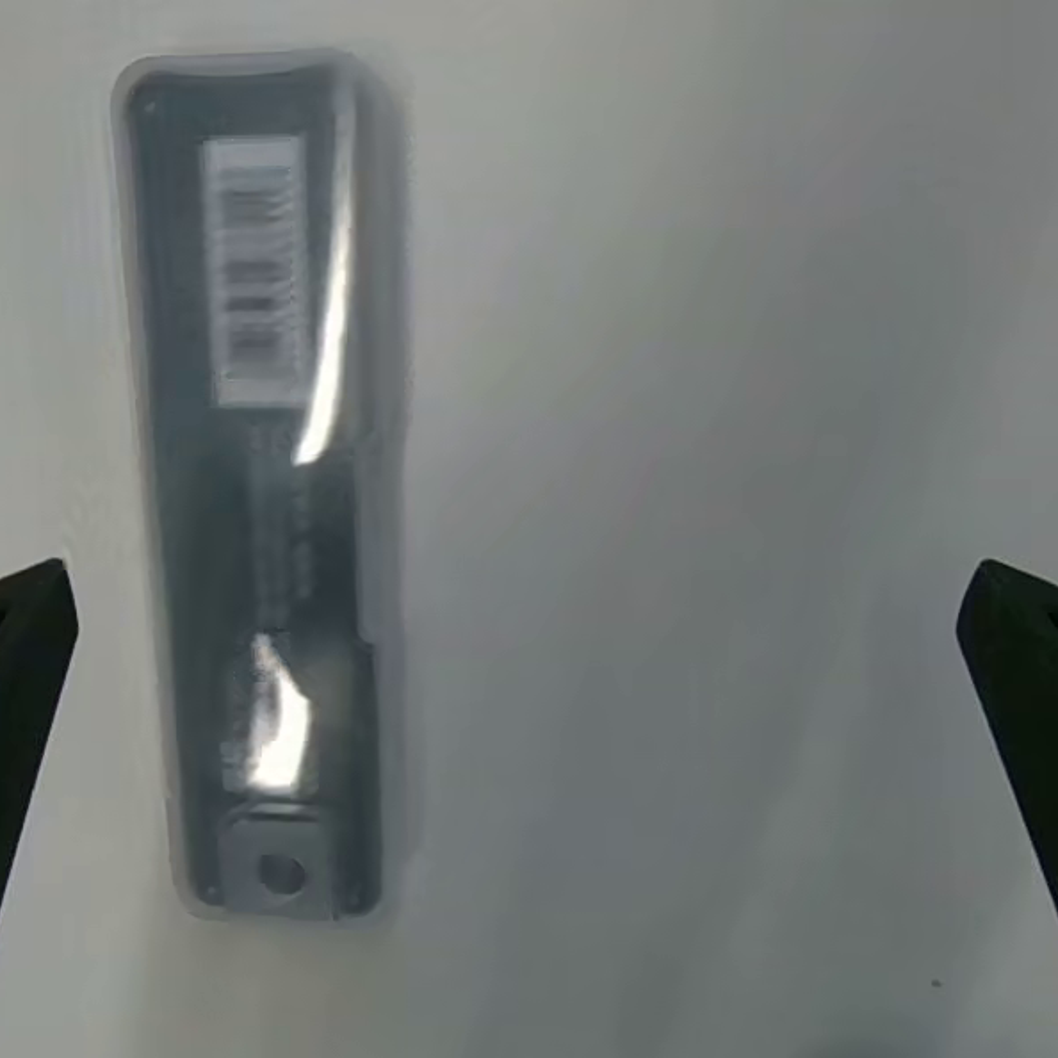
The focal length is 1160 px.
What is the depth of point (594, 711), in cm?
18.6
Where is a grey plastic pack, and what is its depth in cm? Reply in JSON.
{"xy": [257, 157], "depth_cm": 15.6}
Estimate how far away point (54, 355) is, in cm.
18.4
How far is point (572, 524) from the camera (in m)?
0.179
